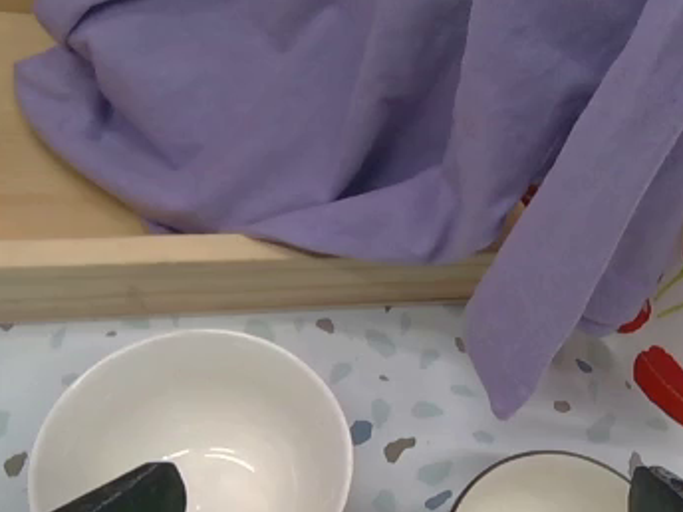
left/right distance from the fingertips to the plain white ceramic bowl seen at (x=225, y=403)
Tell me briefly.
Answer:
Just about 8.7cm to the left.
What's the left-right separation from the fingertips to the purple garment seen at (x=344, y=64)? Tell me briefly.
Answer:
Just about 3.9cm to the left.
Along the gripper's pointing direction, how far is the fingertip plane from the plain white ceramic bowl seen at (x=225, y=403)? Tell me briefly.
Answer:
12.8cm.
